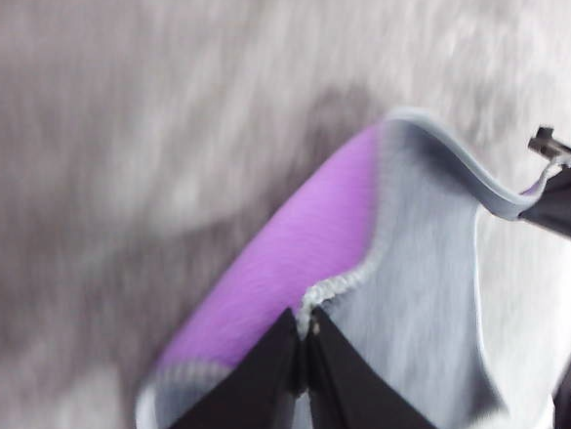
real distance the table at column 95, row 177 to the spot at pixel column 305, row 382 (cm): 7.3
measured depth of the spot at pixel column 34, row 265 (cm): 10.1
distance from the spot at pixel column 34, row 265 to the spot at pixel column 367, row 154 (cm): 12.8
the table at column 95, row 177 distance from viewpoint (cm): 11.0
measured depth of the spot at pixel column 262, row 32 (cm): 14.5
